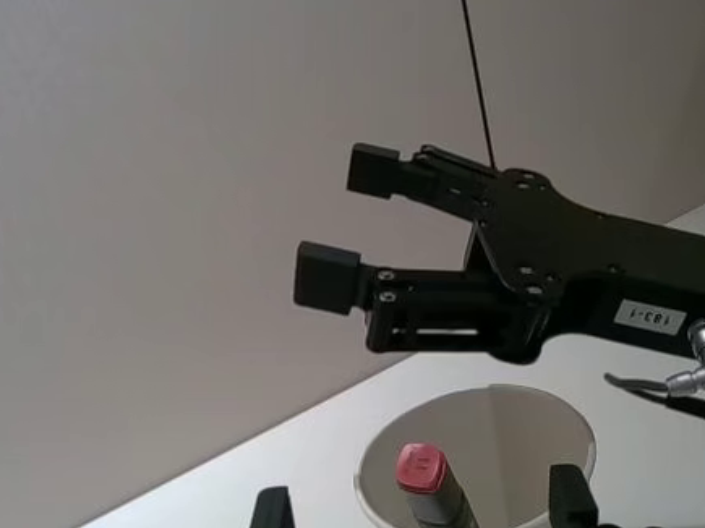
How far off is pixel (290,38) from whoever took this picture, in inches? 16.8 in.
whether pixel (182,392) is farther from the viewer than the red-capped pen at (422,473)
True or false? True.
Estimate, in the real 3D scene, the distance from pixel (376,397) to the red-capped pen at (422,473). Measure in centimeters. 32.2 cm.
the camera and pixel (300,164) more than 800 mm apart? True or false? False.
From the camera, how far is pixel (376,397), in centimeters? 48.7 cm.
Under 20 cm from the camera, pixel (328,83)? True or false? False.
